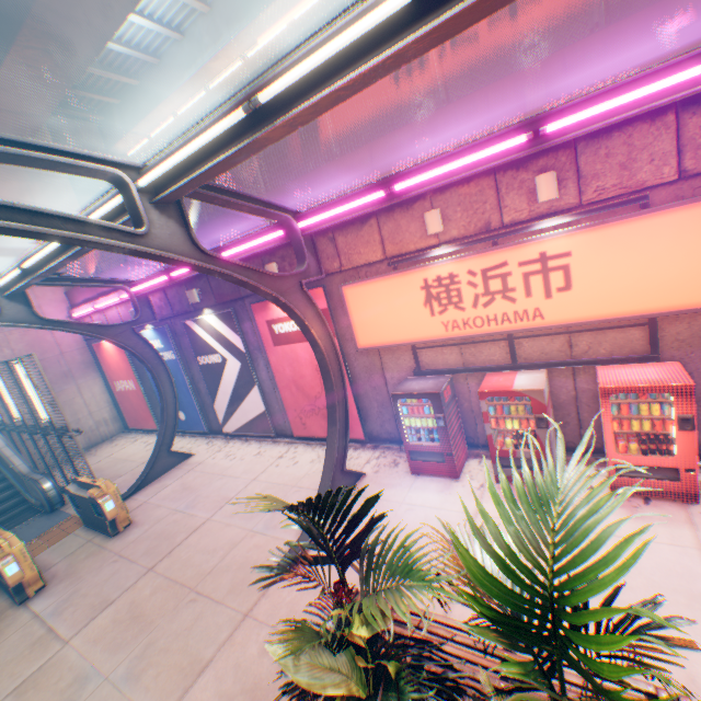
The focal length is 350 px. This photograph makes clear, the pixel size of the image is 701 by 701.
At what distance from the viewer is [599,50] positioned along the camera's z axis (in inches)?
202

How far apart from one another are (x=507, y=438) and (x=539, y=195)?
4.35 meters

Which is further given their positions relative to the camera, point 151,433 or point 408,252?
point 151,433

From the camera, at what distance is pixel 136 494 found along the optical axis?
10727 mm

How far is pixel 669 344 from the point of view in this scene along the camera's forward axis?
19.1 ft

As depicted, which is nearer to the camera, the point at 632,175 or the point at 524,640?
the point at 524,640

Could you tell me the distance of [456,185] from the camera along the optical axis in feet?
21.6

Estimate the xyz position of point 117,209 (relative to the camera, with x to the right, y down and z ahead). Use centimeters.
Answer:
(-365, -221, 550)

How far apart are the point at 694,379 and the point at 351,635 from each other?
676 centimetres

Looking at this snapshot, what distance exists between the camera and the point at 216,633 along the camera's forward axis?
18.0 feet

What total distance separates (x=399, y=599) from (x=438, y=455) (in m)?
5.35

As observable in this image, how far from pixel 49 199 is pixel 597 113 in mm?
20725

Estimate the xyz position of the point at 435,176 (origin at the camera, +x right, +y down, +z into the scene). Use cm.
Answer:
(142, -290, 585)

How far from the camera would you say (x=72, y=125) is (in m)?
17.3

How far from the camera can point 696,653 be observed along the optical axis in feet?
12.4

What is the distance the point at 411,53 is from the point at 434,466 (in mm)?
7061

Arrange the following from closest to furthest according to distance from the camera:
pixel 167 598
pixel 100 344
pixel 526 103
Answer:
pixel 526 103 → pixel 167 598 → pixel 100 344

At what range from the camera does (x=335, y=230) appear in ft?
26.7

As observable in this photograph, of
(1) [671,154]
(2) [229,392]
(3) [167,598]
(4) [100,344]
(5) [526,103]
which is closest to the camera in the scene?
(1) [671,154]

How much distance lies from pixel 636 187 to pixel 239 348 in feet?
33.0

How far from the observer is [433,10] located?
270 cm

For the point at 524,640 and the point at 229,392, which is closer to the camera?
the point at 524,640

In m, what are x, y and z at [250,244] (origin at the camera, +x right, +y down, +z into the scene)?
(-2.34, -2.47, 8.20)
